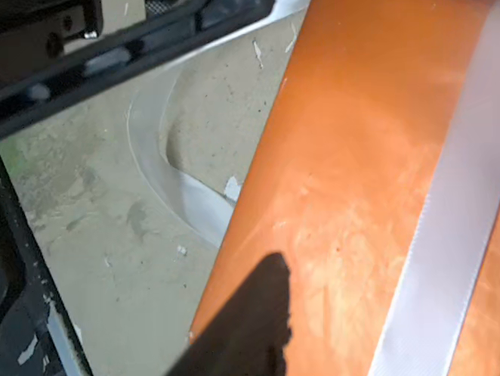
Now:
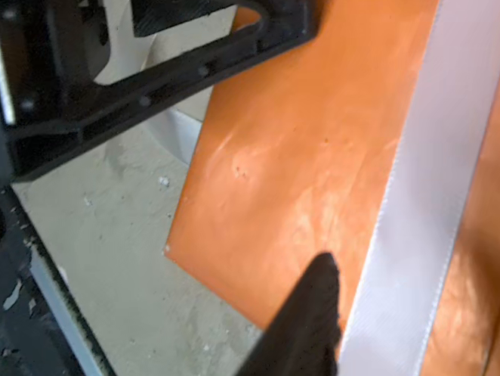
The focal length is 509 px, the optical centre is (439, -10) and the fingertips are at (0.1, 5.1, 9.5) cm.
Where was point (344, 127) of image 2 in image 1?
[355, 239]
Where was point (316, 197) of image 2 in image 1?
[327, 302]
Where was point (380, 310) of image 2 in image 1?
out of view
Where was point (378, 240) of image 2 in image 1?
[382, 351]
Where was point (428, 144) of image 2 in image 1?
[431, 266]
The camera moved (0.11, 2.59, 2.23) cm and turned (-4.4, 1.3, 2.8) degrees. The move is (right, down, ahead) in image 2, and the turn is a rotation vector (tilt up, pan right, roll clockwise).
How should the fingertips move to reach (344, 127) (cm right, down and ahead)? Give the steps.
In image 1: (355, 239)
Lens distortion: small, but non-square pixels can throw off triangulation
Depth ≈ 13.8 cm
Right of the camera ≈ -2.6 cm
Down from the camera ≈ 3.5 cm
From the fingertips = (right, down, depth) − fingertips = (-2.6, 3.5, 13.8) − (0.1, 5.1, 9.5) = (-2.7, -1.6, 4.3) cm
Between the fingers? no
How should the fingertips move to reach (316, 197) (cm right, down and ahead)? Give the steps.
In image 1: (327, 302)
Lens distortion: small, but non-square pixels can throw off triangulation
Depth ≈ 13.9 cm
Right of the camera ≈ -3.4 cm
Down from the camera ≈ 5.3 cm
From the fingertips = (right, down, depth) − fingertips = (-3.4, 5.3, 13.9) − (0.1, 5.1, 9.5) = (-3.5, 0.2, 4.4) cm
Between the fingers? no
